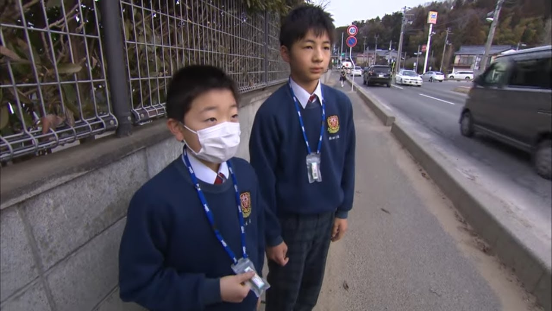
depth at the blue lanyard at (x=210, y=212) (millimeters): 970
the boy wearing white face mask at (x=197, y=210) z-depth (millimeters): 955
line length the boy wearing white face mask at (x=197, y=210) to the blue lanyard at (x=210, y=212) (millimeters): 37
